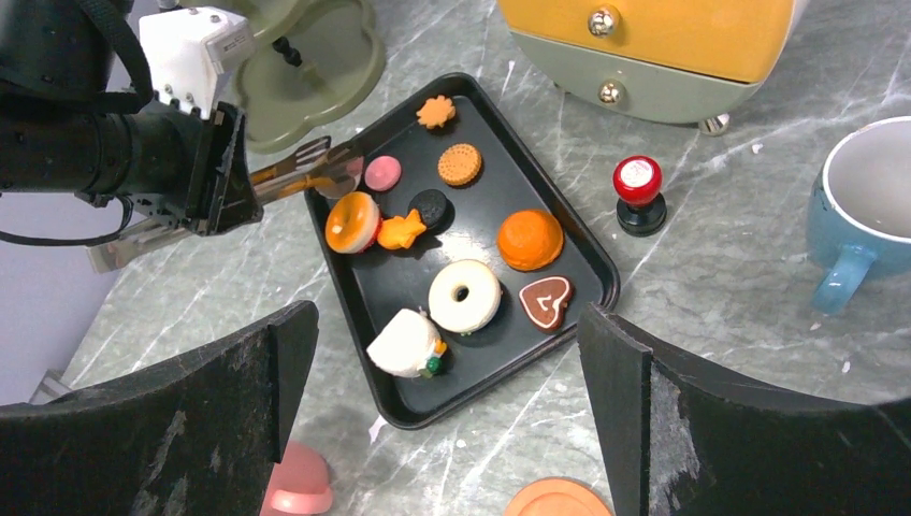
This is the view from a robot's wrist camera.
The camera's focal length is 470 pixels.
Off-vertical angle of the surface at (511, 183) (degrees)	90
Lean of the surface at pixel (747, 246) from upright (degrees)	90
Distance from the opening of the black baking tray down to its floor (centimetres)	2.3
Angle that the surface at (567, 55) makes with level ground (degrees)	90
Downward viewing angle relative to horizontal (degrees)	58
